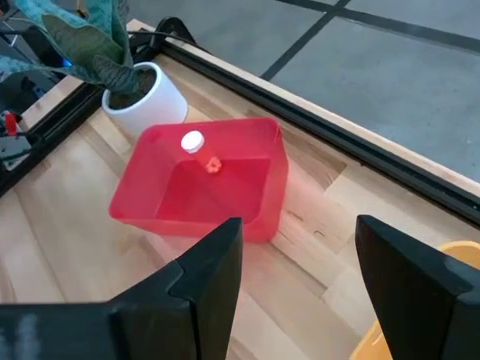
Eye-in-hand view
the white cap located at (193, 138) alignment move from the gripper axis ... left 105 millimeters, down 33 millimeters
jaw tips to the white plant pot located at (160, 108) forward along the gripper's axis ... 362 millimeters
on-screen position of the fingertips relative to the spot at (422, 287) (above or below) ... above
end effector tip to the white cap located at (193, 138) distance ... 294 millimeters
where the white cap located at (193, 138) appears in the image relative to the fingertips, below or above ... above
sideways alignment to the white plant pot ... left 171 millimeters
